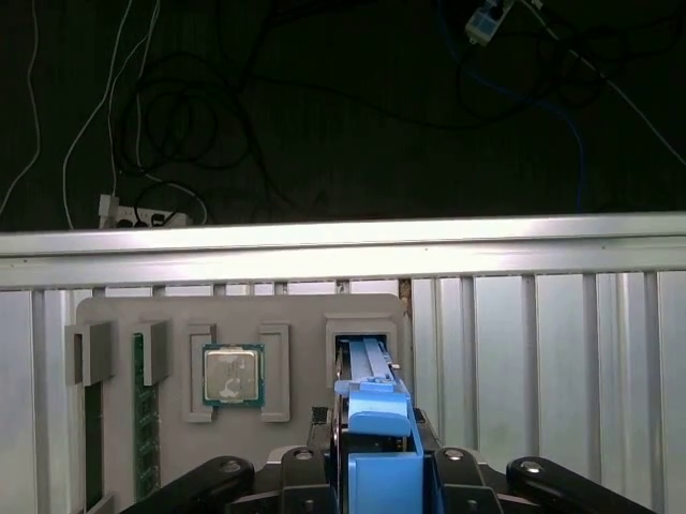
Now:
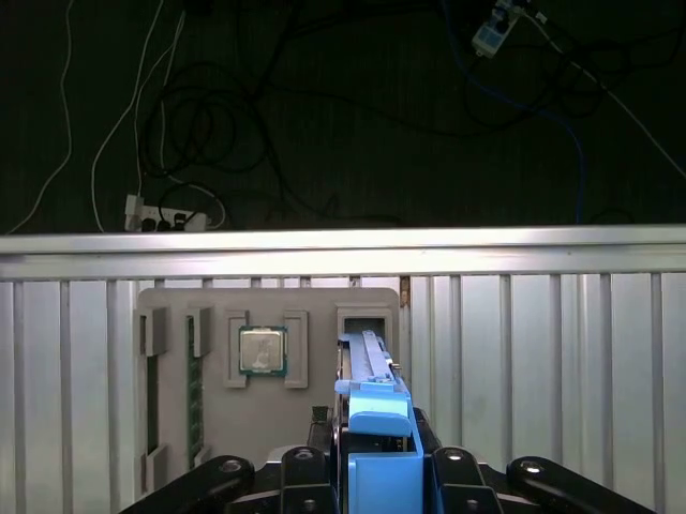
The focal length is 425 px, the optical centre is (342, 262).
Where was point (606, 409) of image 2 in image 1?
[652, 437]
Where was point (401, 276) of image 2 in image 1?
[400, 279]
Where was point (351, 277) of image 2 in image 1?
[338, 282]
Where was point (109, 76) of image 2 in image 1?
[80, 68]
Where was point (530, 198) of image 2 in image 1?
[527, 193]
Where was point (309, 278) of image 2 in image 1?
[285, 284]
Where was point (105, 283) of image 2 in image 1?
[30, 293]
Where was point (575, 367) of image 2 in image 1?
[613, 387]
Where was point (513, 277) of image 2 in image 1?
[537, 278]
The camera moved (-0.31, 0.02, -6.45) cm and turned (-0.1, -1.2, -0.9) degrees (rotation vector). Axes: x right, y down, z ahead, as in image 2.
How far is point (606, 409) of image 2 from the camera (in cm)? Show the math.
Same point in image 1: (652, 437)
Lens distortion: small
Corrected for the turn = (652, 437) rotated by (0.1, 1.2, 0.9) degrees = (663, 444)
Shift in x = 663 − 606 = 57 px
Pixels from centre = 663 − 342 = 321 px
Depth = (focal length × move right − pixels from centre × move ahead) ÷ shift = (425 × (-0.31) − 321 × (-6.45)) ÷ 57 = (-131.75 − (-2070.45)) ÷ 57 = 1938.7 ÷ 57 = 34.0 cm
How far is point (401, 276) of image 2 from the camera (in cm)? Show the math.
Same point in image 1: (400, 279)
Lens distortion: small
Corrected for the turn = (400, 279) rotated by (0.1, 1.2, 0.9) degrees = (409, 279)
Shift in x = 409 − 401 = 8 px, too small to triangulate
Estimated depth ≈ 34.5 cm
